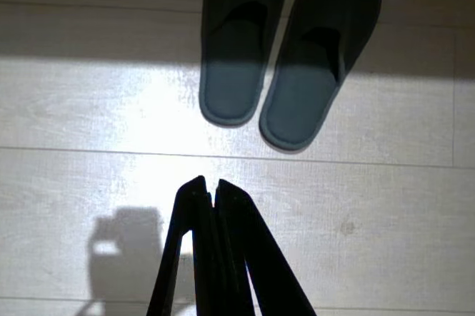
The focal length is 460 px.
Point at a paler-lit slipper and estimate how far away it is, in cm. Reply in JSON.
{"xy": [337, 2], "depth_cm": 57.6}
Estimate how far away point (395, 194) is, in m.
0.622
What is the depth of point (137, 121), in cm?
61.2
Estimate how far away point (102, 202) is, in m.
0.607
